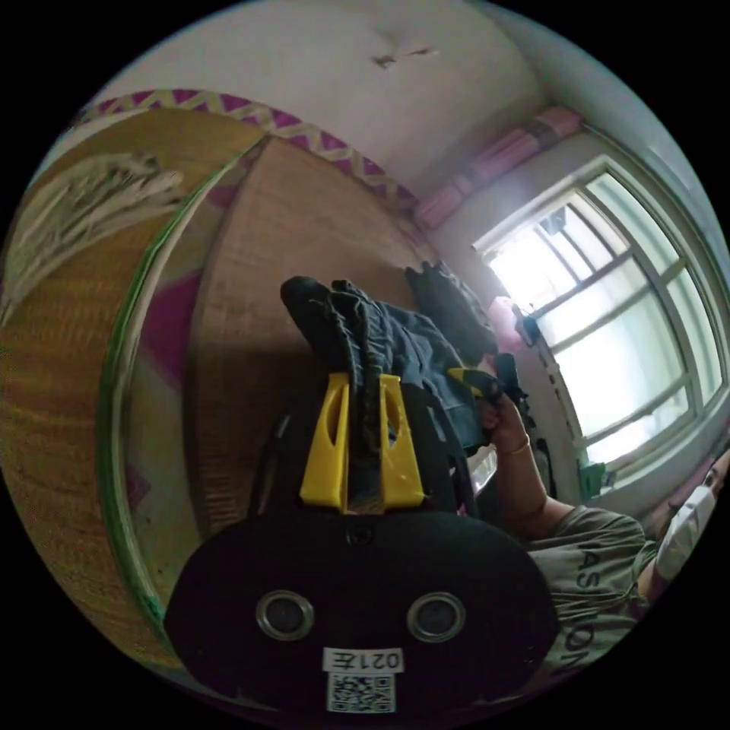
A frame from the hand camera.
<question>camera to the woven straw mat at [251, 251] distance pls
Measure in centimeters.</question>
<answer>35.9 cm</answer>
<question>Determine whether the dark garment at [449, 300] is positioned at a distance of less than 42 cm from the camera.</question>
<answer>no</answer>
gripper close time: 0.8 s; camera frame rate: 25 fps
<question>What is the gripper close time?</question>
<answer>0.8 s</answer>
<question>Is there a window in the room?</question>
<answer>Yes, there is.</answer>
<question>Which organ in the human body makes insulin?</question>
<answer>The pancreas</answer>
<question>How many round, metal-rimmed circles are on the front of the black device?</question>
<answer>There are two round, metal-rimmed circles.</answer>
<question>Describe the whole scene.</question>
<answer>A black gripper with yellow jaws is at a dark piece of clothing lying on a brown surface in a room. A person in a grey-green shirt sits to the right, near a bright window. A straw-coloured mat with a green edge is on the left, and the walls are pale.</answer>
